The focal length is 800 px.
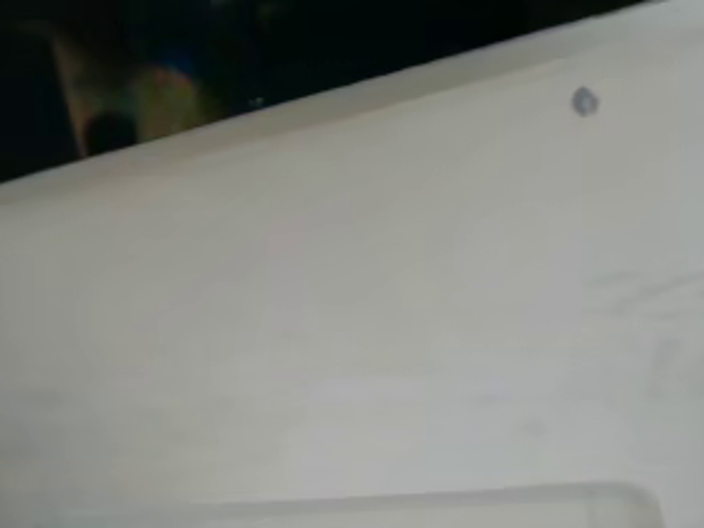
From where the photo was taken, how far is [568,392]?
0.623 metres

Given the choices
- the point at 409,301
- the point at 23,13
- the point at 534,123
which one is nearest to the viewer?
the point at 534,123

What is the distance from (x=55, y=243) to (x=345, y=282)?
29.0 cm

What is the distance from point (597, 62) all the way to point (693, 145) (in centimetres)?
8.6

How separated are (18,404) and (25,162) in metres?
0.247

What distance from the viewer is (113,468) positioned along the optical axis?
754mm

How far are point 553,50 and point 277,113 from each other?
0.214m

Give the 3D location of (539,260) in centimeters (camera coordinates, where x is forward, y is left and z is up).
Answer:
(61.4, -13.8, 0.2)

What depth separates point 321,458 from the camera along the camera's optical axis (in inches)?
27.12

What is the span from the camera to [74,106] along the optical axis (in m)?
0.707

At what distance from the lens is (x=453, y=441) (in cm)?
65.5

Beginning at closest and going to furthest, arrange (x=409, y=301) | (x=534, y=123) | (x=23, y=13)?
(x=534, y=123)
(x=409, y=301)
(x=23, y=13)

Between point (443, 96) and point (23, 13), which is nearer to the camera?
point (443, 96)

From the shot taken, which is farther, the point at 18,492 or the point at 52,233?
the point at 18,492

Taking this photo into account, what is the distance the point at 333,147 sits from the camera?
2.115 ft

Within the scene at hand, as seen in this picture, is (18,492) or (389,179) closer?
(389,179)

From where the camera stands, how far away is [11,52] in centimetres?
71.8

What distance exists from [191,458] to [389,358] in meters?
0.219

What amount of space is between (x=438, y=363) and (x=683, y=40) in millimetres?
287

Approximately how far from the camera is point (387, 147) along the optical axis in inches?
24.90

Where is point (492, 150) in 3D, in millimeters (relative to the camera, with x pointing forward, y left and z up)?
(611, -102, 84)

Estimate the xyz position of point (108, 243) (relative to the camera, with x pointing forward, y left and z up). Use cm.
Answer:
(71.8, 22.6, 1.9)

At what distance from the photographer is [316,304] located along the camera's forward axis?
67.0cm
